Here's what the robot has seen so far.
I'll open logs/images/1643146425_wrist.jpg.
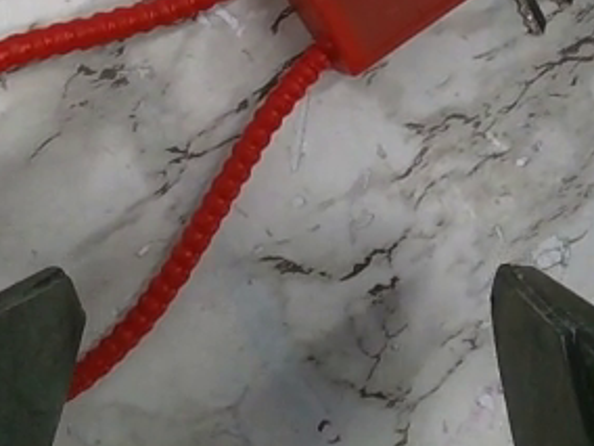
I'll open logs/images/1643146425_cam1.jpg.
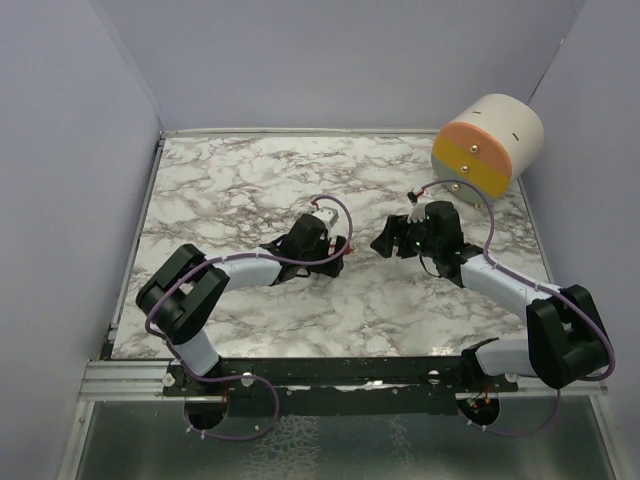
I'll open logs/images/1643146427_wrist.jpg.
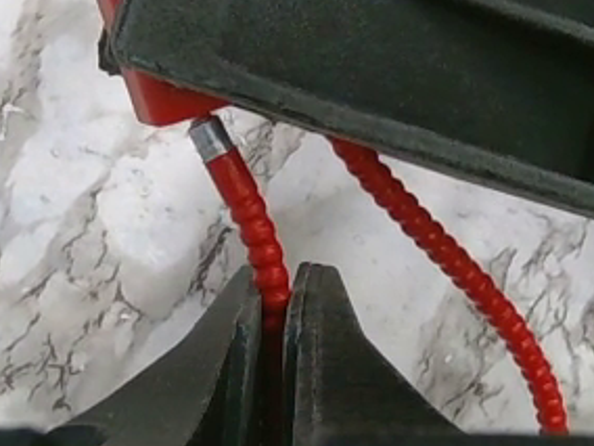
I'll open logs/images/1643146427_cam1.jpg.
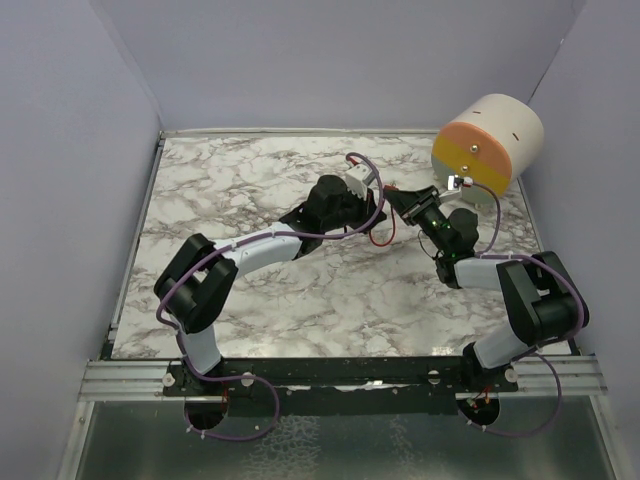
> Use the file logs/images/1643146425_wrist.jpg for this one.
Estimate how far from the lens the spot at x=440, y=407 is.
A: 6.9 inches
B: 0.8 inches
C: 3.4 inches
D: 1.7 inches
A
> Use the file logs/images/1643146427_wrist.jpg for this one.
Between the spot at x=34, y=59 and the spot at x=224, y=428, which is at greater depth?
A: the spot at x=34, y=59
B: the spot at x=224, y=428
A
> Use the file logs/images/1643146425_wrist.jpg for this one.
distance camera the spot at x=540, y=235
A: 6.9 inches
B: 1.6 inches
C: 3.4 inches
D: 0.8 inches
A
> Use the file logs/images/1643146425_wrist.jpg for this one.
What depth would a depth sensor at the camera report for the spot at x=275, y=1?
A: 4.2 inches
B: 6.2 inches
B
